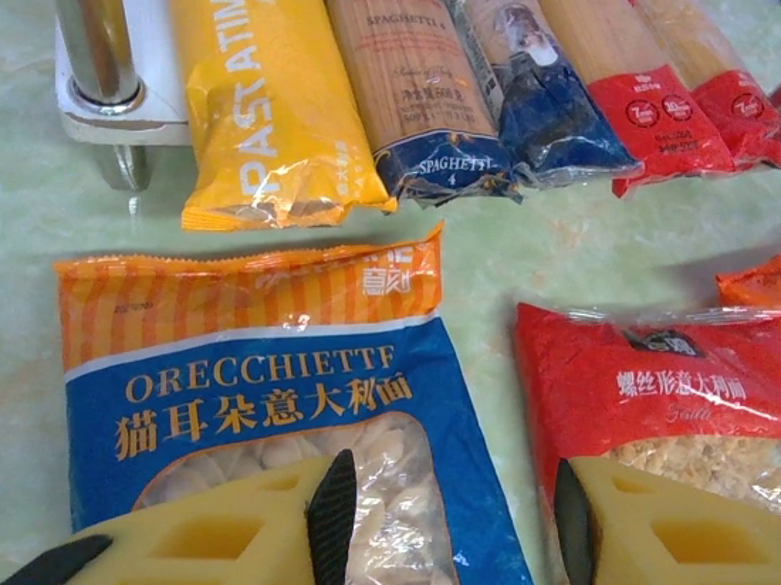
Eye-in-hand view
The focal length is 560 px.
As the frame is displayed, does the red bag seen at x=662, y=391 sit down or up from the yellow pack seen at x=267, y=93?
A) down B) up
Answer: A
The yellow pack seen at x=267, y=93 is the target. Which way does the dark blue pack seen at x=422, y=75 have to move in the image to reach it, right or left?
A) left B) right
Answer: A
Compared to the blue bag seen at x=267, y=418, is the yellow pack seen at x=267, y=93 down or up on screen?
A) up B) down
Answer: A
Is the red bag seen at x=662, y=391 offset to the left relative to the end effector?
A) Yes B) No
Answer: B
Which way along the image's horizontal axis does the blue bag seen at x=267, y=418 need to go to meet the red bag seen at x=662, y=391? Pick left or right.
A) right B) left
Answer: A
